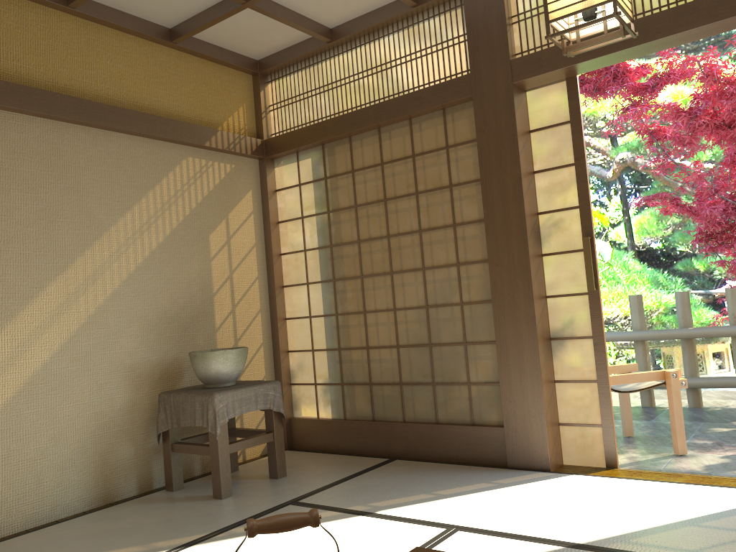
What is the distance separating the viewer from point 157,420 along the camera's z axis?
3822 mm

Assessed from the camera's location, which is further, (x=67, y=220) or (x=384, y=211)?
(x=384, y=211)

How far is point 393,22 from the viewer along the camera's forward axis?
169 inches

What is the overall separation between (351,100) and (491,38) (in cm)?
114

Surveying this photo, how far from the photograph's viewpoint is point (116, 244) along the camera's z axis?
3901mm

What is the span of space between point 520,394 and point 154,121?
9.37 feet

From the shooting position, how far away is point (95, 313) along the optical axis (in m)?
3.75

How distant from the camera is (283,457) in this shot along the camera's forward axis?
3.95 m

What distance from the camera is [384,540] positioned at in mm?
2708

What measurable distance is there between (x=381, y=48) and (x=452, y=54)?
1.88 feet

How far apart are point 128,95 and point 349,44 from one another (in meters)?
1.55

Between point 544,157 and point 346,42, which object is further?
point 346,42

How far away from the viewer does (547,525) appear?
8.94ft

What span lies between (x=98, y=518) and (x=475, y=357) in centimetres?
231

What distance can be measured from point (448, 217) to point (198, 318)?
5.95 feet

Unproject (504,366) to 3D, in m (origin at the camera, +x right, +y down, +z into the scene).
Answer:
(0.80, 0.53, 3.73)

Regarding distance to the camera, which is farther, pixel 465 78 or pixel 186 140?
pixel 186 140

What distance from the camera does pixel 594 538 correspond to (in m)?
2.53

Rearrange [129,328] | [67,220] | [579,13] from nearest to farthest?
[579,13]
[67,220]
[129,328]

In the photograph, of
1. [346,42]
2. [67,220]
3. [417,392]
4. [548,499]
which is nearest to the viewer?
[548,499]

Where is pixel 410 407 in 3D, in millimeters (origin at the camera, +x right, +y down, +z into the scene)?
(284, 876, 4233)

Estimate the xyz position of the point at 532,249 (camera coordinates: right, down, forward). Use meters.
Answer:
(0.95, -0.15, 3.69)

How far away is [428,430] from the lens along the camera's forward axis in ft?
13.4
